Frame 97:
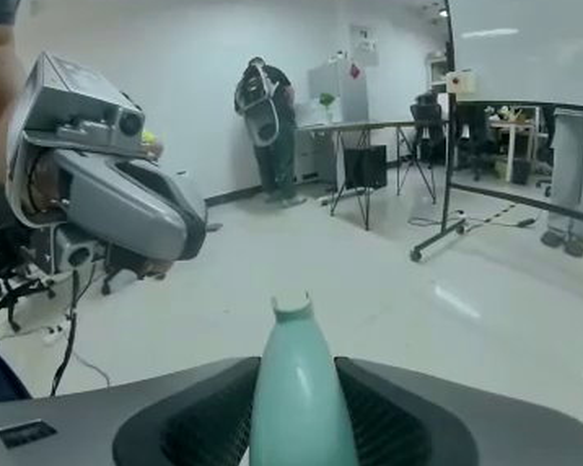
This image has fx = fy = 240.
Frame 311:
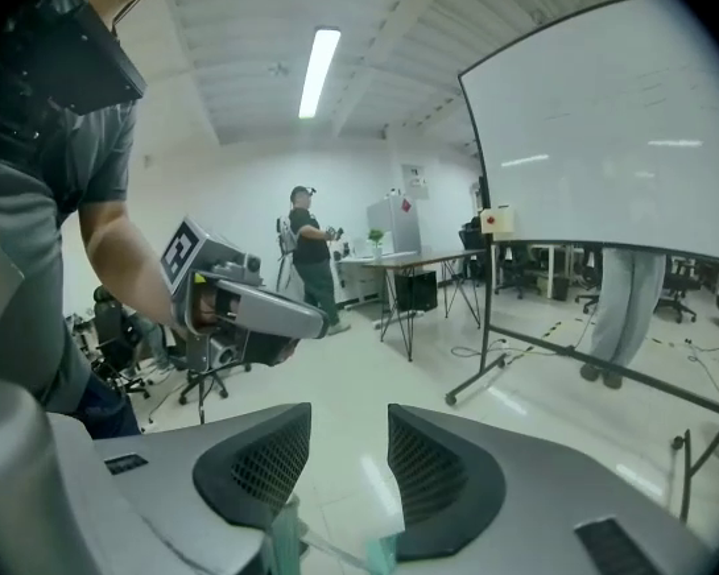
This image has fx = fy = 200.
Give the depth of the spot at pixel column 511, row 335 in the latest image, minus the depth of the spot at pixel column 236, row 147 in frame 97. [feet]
-9.1

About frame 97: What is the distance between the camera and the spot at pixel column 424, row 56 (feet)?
15.5

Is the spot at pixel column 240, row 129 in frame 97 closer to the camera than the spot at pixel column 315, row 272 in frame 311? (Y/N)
N

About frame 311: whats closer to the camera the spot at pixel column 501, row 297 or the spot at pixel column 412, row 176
spot at pixel column 501, row 297

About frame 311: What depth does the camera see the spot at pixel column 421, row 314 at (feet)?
10.4

